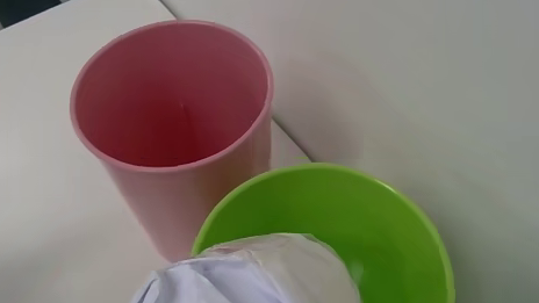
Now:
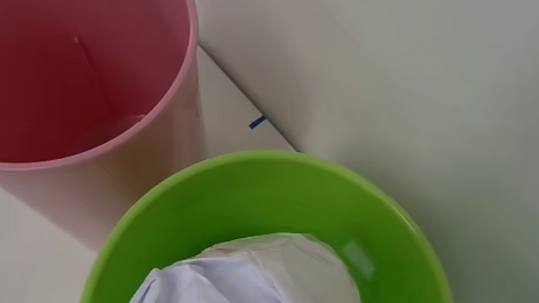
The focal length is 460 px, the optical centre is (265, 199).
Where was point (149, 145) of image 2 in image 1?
[236, 162]
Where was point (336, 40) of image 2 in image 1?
[372, 100]
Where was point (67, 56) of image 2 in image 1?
[173, 114]
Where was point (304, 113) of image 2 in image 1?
[350, 162]
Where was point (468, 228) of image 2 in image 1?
[483, 245]
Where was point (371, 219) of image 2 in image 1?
[392, 215]
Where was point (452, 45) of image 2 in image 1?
[452, 96]
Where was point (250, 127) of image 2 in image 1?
hidden
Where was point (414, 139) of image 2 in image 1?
[434, 173]
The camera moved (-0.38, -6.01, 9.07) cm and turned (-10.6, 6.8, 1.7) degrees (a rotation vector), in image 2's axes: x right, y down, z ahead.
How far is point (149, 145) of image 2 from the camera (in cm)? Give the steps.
In image 1: (236, 162)
Lens distortion: small
Without the rotation = (236, 162) rotated by (10.6, -6.8, -1.7) degrees = (176, 74)
Shift in y = 74 - 145 = -71 px
Pixels from centre = 74 - 199 = -125 px
Depth = (focal length * move down - pixels from centre * move ahead) / shift = (460 * (-6.01) - (-125) * 9.07) / (-71) = (-2764.6 - (-1133.75)) / (-71) = -1630.85 / (-71) = 23.0 cm
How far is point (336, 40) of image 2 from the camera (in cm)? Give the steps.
In image 1: (372, 100)
Lens distortion: small
Without the rotation = (372, 100) rotated by (10.6, -6.8, -1.7) degrees = (316, 7)
Shift in y = 7 - 40 = -33 px
Pixels from centre = 7 - 199 = -192 px
Depth = (focal length * move down - pixels from centre * move ahead) / shift = (460 * (-6.01) - (-192) * 9.07) / (-33) = (-2764.6 - (-1741.44)) / (-33) = -1023.16 / (-33) = 31.0 cm
